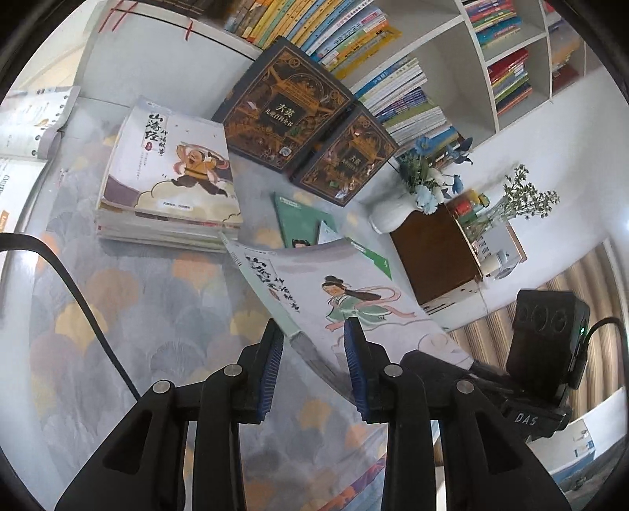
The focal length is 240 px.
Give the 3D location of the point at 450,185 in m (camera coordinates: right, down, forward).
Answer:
(0.452, -0.250, 0.667)

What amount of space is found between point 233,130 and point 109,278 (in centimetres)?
32.6

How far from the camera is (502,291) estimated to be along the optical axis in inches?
56.65

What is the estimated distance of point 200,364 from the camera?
20.2cm

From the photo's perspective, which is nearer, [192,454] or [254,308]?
[192,454]

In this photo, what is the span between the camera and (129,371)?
147 mm

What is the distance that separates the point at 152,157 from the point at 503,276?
1.812 m

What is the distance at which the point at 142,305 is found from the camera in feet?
0.607

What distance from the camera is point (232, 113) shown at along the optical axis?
34.0 centimetres

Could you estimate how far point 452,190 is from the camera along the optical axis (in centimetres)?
67.0

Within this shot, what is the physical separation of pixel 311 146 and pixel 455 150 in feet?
1.447

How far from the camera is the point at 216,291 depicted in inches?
10.05

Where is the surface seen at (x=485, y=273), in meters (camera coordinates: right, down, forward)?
(0.761, 0.048, 0.860)

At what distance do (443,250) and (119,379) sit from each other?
2.724ft

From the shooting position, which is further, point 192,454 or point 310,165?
point 310,165

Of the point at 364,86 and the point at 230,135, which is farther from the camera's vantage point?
the point at 364,86

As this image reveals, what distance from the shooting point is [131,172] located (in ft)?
0.576

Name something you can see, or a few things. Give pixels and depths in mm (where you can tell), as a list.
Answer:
- patterned rug (118,322): 159 mm
- picture book (346,299)
- trailing black cable (79,299)
- brown cabinet (433,252): 729 mm
- bookshelf (452,51)
